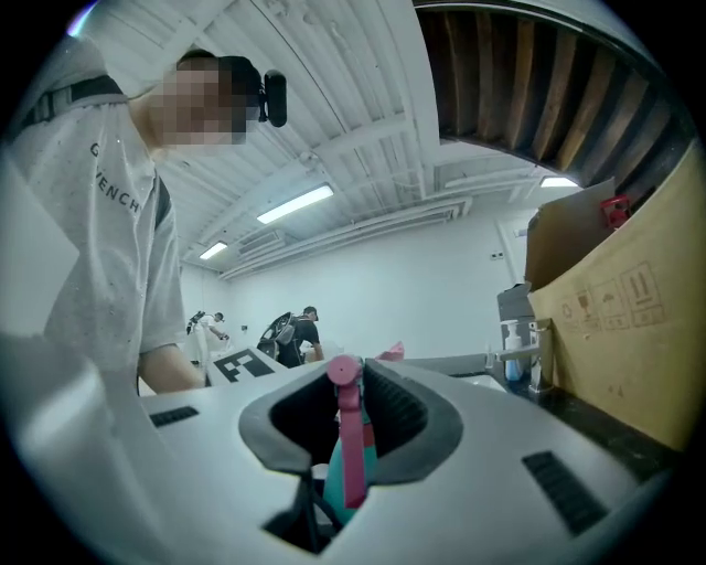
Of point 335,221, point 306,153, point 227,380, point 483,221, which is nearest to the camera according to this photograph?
point 227,380

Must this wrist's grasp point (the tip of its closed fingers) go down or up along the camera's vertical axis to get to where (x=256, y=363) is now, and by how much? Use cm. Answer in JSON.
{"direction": "down", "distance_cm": 4.3}

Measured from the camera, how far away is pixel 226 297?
3.92 metres

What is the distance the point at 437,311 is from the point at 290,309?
2632 millimetres

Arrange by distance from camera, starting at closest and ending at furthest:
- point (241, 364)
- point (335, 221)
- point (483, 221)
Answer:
1. point (241, 364)
2. point (483, 221)
3. point (335, 221)

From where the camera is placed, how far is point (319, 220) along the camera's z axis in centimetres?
275.4

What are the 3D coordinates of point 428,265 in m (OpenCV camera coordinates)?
(1.115, -0.199, 2.320)

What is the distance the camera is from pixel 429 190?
6.226ft

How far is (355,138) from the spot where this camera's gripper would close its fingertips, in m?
1.86

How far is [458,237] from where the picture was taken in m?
2.21

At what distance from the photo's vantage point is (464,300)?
2021mm

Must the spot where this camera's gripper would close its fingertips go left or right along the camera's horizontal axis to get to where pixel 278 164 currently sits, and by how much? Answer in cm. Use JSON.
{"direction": "left", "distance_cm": 87.7}

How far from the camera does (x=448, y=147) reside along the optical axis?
129.0 cm

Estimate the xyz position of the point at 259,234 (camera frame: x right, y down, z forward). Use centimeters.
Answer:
(-177.0, -84.7, 288.7)

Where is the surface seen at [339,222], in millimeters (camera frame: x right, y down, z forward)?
(-238, -1002, 2857)

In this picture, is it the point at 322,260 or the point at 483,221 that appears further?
the point at 322,260

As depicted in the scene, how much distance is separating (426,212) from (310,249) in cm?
210.9

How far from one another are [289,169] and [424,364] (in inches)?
86.30

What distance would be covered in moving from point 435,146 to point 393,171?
66.6 centimetres

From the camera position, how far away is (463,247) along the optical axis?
84.53 inches

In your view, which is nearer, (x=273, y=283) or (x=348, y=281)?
(x=348, y=281)

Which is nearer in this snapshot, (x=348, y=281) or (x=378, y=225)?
(x=378, y=225)

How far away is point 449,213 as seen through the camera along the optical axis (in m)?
2.23

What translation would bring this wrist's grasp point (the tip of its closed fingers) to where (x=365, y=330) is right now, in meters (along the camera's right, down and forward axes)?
(0.208, 0.748, 2.405)

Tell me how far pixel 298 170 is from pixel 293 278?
7.017 feet

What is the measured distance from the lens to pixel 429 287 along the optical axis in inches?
88.80

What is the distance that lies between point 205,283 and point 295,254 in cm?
269.4
